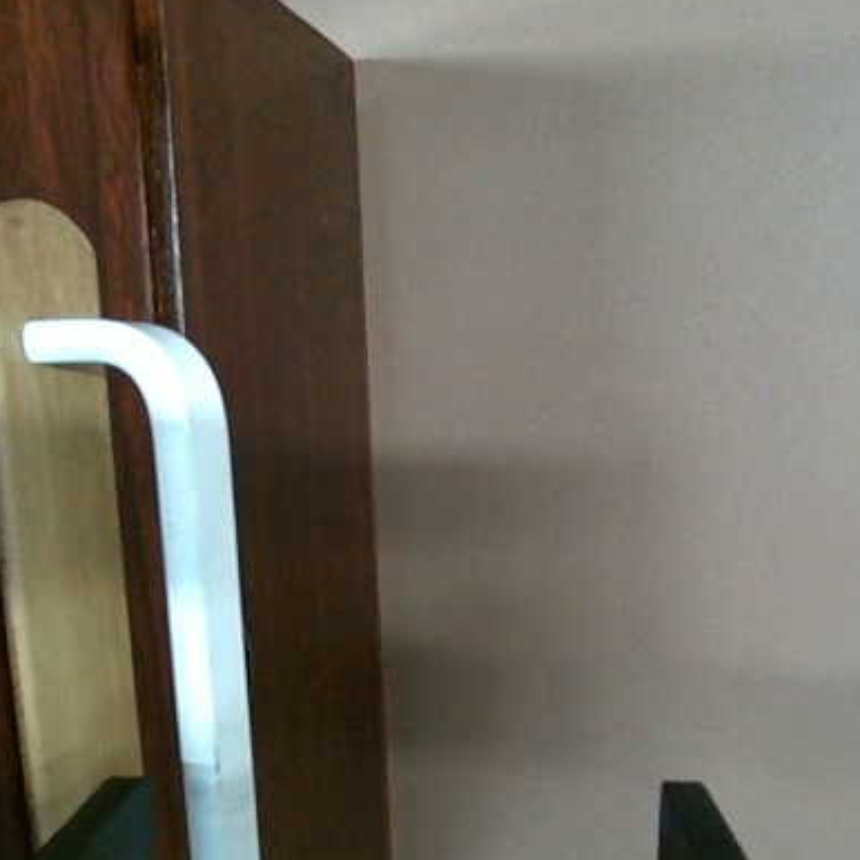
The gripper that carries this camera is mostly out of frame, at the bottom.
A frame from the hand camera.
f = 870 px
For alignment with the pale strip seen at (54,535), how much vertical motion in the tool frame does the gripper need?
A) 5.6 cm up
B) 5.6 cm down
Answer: A) 5.6 cm up
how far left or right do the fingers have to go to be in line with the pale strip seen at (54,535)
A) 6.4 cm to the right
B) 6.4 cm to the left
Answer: B) 6.4 cm to the left
